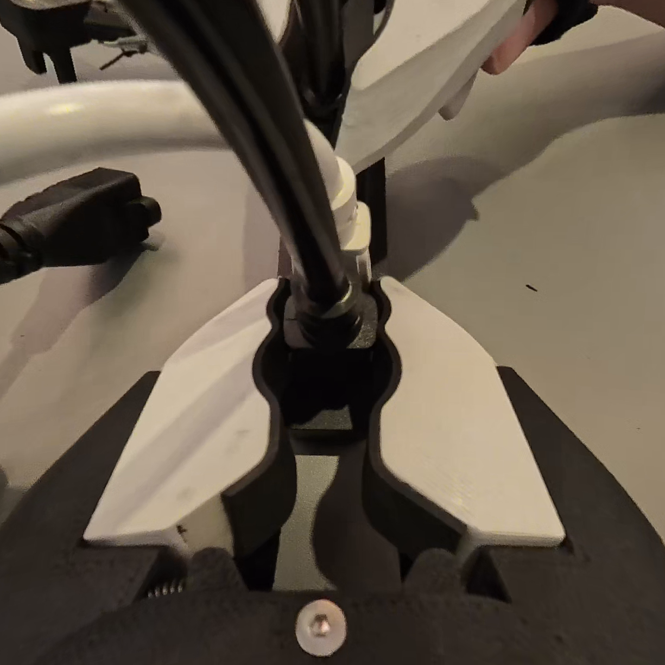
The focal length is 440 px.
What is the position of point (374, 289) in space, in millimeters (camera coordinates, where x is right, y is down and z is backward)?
(12, -12, -122)

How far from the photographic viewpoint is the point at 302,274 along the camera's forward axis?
0.277ft

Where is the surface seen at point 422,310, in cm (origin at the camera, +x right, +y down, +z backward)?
(2.3, -0.6, -11.3)

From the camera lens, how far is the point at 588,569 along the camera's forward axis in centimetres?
6.0

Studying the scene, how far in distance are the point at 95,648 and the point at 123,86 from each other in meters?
0.063

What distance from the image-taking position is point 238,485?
0.230 ft

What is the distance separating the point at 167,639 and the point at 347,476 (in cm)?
10.2

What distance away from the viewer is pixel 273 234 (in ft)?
0.609

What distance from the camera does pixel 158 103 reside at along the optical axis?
0.052 metres

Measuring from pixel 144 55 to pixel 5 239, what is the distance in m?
0.152

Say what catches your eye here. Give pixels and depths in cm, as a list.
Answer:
- black connector (78,216): 14.7 cm
- white plug (347,213): 9.7 cm
- black plug (324,312): 9.4 cm
- grey counter (632,309): 17.4 cm

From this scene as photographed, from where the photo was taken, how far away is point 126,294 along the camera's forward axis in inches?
6.82

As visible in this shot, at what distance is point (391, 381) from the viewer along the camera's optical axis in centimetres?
9.3

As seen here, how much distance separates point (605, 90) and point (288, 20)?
203 mm

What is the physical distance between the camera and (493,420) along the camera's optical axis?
82mm
